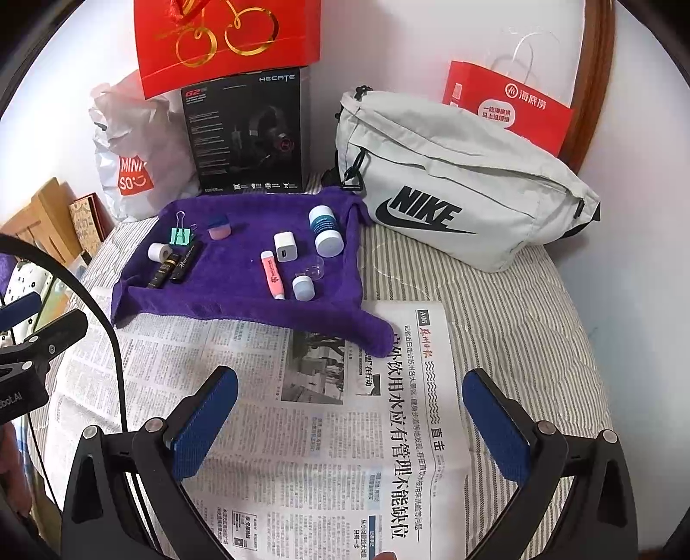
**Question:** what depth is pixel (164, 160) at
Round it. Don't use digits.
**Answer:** Thirty-three centimetres.

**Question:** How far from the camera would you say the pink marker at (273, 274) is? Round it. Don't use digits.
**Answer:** Thirty-one centimetres.

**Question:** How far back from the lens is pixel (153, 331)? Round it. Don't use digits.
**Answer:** Twenty-seven centimetres.

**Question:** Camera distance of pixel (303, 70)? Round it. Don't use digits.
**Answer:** Twenty-nine centimetres.

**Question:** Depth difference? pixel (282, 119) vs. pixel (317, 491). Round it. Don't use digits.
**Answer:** Sixteen centimetres.

